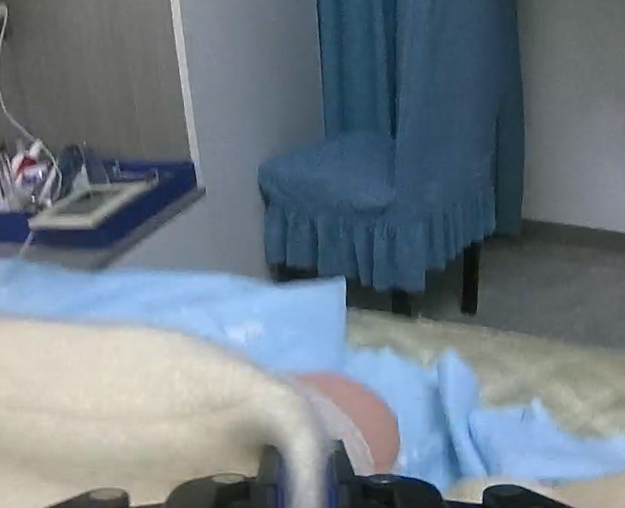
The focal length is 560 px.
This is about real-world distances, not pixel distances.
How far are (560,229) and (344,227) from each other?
100.2 centimetres

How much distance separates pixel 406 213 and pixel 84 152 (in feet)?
2.181

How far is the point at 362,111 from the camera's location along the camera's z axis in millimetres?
1766

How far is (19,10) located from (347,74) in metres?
1.022

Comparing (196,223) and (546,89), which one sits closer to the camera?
(196,223)

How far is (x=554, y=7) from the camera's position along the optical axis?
60.51 inches

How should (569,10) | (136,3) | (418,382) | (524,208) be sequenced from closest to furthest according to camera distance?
(418,382) < (136,3) < (569,10) < (524,208)

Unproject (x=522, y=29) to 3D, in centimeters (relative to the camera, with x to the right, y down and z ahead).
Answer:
(67.0, -73.5, 161.1)

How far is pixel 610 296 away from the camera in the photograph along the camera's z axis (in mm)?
1549

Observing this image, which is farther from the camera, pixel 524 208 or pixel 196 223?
pixel 524 208

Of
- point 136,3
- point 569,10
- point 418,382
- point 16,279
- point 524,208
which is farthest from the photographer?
point 524,208

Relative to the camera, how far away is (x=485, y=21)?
104.7 cm

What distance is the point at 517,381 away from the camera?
32.9cm

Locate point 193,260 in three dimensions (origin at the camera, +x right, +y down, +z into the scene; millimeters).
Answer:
(-240, 10, 1114)

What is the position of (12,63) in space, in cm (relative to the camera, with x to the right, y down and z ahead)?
(-67.7, -45.7, 110.2)

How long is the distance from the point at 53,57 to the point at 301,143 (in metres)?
0.761

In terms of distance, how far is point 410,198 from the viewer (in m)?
1.109

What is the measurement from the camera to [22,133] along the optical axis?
1139 millimetres

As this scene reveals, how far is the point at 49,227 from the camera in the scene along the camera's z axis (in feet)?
2.653

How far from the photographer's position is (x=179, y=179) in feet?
3.417

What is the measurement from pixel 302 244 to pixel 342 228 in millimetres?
130

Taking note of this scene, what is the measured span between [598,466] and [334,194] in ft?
3.313

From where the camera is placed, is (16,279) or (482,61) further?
(482,61)
